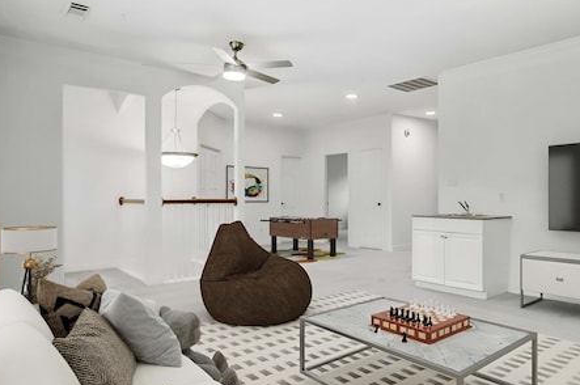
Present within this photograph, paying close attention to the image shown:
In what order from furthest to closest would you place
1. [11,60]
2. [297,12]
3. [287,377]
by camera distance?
[11,60]
[297,12]
[287,377]

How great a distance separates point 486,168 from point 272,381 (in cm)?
377

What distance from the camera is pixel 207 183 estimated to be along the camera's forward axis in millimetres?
8515

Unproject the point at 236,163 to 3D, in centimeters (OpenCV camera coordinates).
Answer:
(-74, -41, 605)

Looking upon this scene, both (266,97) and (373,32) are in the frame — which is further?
(266,97)

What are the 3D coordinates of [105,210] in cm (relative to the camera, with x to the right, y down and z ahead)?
(-292, 29, 696)

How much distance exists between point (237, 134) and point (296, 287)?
3.07 m

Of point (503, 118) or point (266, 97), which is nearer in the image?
point (503, 118)

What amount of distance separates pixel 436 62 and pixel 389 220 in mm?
3928

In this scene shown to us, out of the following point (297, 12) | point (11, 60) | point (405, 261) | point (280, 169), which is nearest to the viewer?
point (297, 12)

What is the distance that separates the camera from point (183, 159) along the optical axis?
6602 millimetres

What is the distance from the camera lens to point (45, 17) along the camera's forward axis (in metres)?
4.08

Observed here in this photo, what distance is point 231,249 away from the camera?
3884mm

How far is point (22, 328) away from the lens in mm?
1429

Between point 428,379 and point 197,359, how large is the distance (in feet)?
4.58

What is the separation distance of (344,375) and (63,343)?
171cm

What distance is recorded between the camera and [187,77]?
227 inches

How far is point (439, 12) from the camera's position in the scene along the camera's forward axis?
3694mm

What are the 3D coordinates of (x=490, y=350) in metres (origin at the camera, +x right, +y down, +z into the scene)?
(1.00, 0.79, 2.01)

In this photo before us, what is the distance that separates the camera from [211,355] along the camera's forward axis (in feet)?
9.68

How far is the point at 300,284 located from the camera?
147 inches

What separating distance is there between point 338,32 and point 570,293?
10.9 ft

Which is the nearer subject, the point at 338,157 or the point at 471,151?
the point at 471,151
